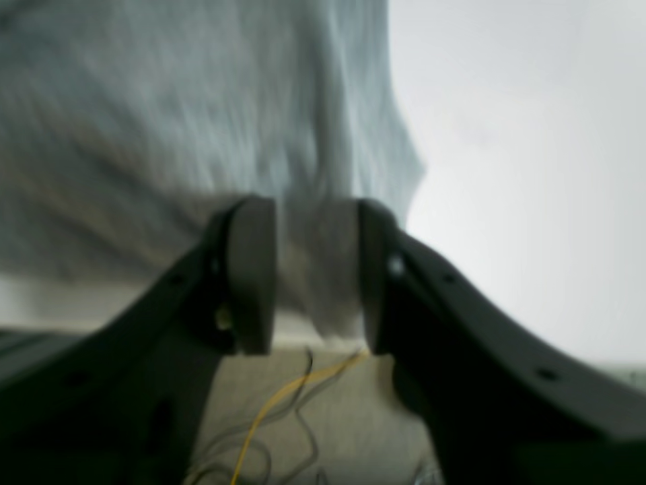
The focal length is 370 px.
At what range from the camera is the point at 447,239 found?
0.487 ft

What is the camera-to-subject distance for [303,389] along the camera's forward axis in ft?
3.056

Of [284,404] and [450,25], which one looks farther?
[284,404]

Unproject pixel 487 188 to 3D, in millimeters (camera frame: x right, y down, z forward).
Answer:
(66, -21, 150)

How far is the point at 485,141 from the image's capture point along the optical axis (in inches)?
5.87

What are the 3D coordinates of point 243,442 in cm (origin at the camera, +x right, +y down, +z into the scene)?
(-19.8, 49.9, 91.3)

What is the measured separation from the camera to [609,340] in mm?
158

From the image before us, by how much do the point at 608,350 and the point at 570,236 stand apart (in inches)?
2.03

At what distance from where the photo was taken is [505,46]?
149 millimetres

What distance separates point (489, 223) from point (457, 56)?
0.222ft

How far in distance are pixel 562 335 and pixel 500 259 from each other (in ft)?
0.139

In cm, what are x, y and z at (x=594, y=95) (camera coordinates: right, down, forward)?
(11.2, -6.1, 15.4)

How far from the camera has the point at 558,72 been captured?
0.152 meters

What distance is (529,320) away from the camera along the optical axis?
153 millimetres

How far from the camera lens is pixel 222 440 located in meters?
0.905

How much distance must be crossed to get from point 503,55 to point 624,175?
2.83 inches

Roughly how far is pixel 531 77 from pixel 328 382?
0.898 m

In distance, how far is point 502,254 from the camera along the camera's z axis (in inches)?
5.96

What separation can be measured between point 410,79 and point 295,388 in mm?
902

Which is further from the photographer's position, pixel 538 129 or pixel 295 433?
pixel 295 433

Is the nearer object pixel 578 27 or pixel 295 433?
pixel 578 27
